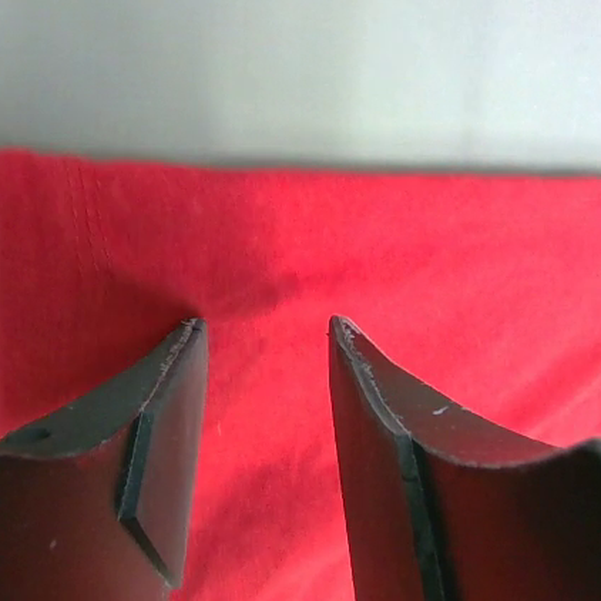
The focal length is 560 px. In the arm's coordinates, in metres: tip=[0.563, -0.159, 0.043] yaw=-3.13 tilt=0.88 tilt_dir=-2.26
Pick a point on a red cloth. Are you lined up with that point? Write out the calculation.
Red cloth: pixel (529, 294)
Spot straight below the gripper: (246, 322)
Error right in the picture ≈ 0.149 m
Error up in the picture ≈ -0.020 m, ignoring height (the point only appears above the landing spot because of the viewpoint)
Picture right, in the arm's axes = (cos(yaw), sin(yaw)) = (cos(-3.13), sin(-3.13)) = (-1.000, -0.012)
Picture up, in the arm's axes = (-sin(yaw), cos(yaw)) = (0.012, -1.000)
Move = error right · picture right + error up · picture up = 0.149 · (-1.000, -0.012) + (-0.020) · (0.012, -1.000) = (-0.149, 0.018) m
Target = tip + move = (0.563, -0.159) + (-0.149, 0.018) = (0.414, -0.141) m
Length of the move = √((-0.149)² + 0.018²) = 0.150 m
Lined up (within 0.02 m)? 0.150 ≥ 0.02, so no
